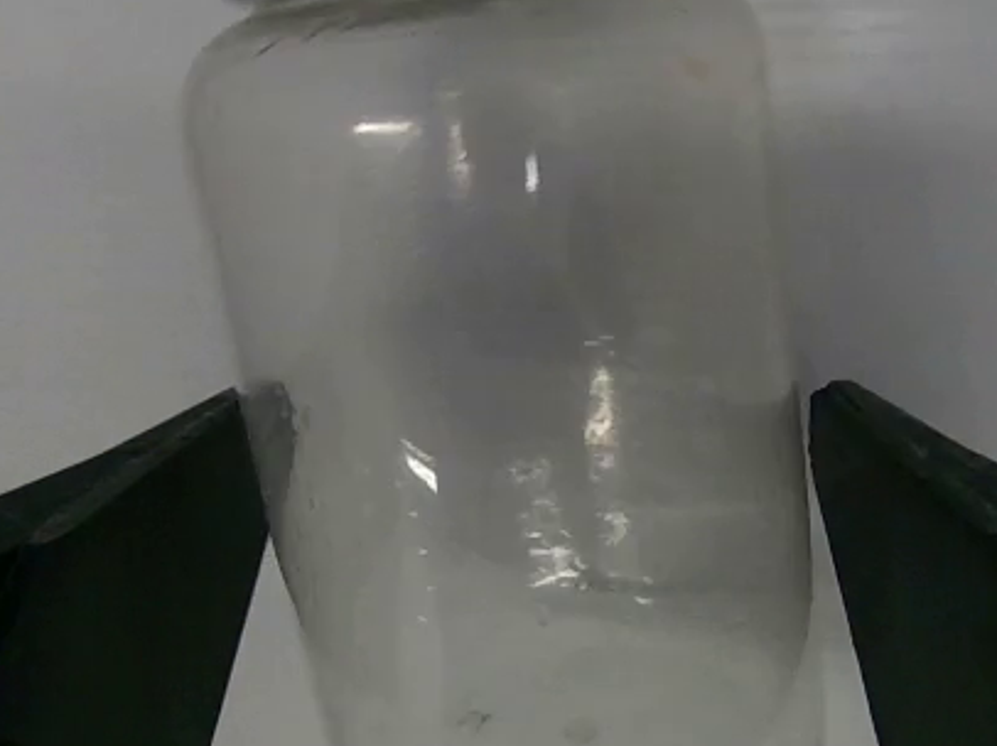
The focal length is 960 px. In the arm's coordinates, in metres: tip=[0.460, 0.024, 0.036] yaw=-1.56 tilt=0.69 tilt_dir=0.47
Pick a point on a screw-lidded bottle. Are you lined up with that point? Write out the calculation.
Screw-lidded bottle: pixel (524, 371)
Going straight down, the gripper lands at: (544, 390)
Gap right in the picture ≈ 0.006 m, ignoring height (the point only appears left of the landing spot because of the viewpoint)
Gap up in the picture ≈ 0.011 m
Picture right, in the arm's axes = (cos(yaw), sin(yaw)) = (cos(-1.56), sin(-1.56)) = (0.011, -1.000)
Picture up, in the arm's axes = (-sin(yaw), cos(yaw)) = (1.000, 0.011)
Move = gap right × picture right + gap up × picture up = 0.006 × (0.011, -1.000) + 0.011 × (1.000, 0.011) = (0.011, -0.006) m
Goal = tip + move = (0.460, 0.024) + (0.011, -0.006) = (0.471, 0.018) m
Distance to move = √(0.011² + (-0.006)²) = 0.013 m
Lined up (within 0.02 m)? 0.013 < 0.02, so yes
